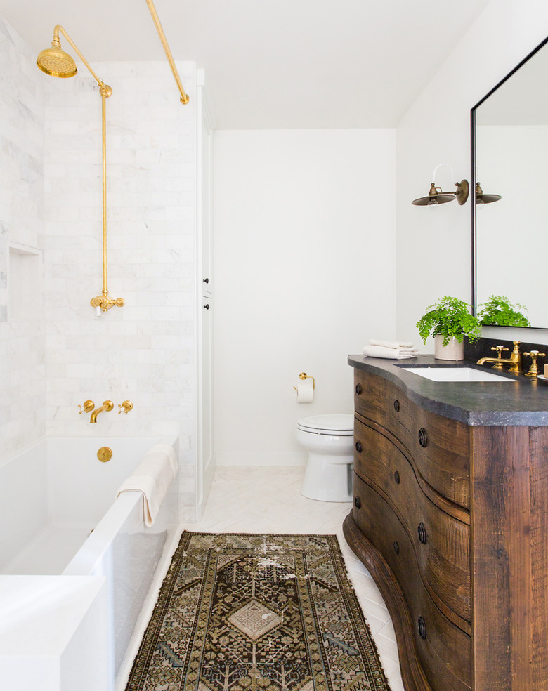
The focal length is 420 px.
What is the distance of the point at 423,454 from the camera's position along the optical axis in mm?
1229

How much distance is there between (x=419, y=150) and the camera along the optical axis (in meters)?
2.72

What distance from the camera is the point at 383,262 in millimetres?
3189

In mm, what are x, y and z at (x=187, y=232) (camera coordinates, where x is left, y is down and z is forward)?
(477, -620, 2336)

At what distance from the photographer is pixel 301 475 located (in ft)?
10.0

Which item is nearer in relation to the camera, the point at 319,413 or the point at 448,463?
the point at 448,463

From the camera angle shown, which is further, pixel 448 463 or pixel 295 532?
pixel 295 532

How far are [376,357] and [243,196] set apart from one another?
5.71 feet

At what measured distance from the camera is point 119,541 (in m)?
1.35

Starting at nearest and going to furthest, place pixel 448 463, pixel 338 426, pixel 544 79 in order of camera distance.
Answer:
1. pixel 448 463
2. pixel 544 79
3. pixel 338 426

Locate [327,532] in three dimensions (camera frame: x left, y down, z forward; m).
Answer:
(-0.28, 0.99, 2.24)

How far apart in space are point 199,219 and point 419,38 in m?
1.43

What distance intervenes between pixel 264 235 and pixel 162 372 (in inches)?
53.7

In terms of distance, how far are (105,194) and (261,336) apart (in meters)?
1.44

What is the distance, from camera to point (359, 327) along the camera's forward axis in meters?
3.21

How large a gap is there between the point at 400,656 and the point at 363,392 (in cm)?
99

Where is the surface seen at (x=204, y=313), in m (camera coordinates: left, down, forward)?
(0.43, -0.20, 2.64)

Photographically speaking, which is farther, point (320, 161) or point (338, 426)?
point (320, 161)

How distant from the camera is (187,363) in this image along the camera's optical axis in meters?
2.36

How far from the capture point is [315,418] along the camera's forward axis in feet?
8.98

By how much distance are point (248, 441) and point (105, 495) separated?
1211 millimetres

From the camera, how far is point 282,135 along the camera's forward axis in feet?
10.2

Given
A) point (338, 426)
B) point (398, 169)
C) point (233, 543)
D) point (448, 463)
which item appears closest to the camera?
point (448, 463)
